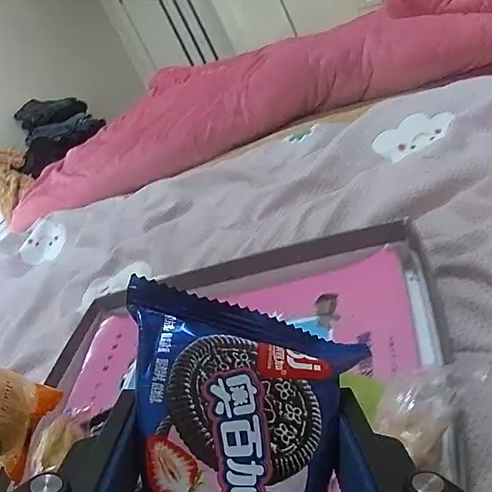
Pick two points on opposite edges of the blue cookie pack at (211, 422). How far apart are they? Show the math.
Real size ≈ 5.0 cm
Opposite edges: (136, 416), (337, 433)
Apparent size = √((337 - 136)² + (433 - 416)²) = 202 px
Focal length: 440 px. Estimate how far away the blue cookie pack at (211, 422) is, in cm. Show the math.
Distance = focal length × real size / apparent size = 440 × 5.0 / 202 = 10.9 cm
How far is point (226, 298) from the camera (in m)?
0.381
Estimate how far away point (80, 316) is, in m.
0.437
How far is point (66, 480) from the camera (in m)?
0.078
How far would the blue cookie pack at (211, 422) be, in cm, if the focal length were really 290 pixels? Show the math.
Distance = focal length × real size / apparent size = 290 × 5.0 / 202 = 7.2 cm
